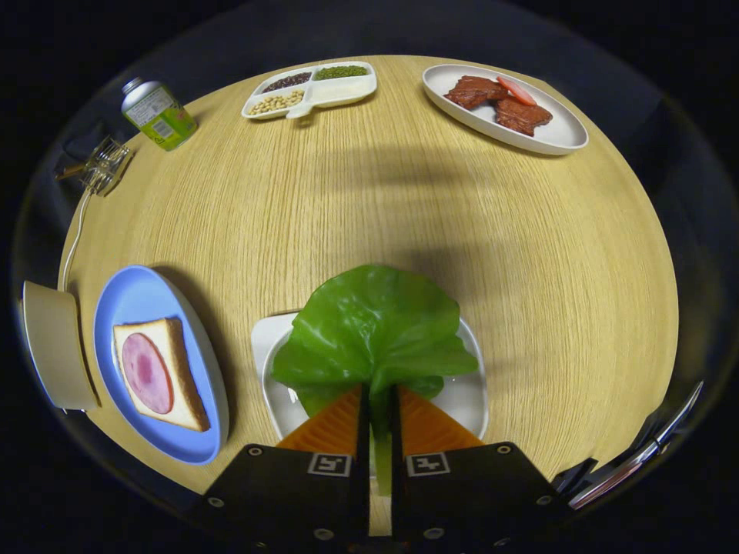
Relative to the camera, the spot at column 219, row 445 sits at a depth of 12.2 cm.
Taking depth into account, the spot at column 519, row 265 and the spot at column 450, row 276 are 5.5 cm apart.
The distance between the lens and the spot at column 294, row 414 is 14.4 cm.
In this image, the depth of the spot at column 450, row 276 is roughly 16.0 cm.
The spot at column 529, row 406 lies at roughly 13.4 cm from the camera.
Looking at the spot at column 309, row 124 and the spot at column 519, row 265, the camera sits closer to the spot at column 519, row 265.
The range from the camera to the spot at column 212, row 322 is 16.6 cm.
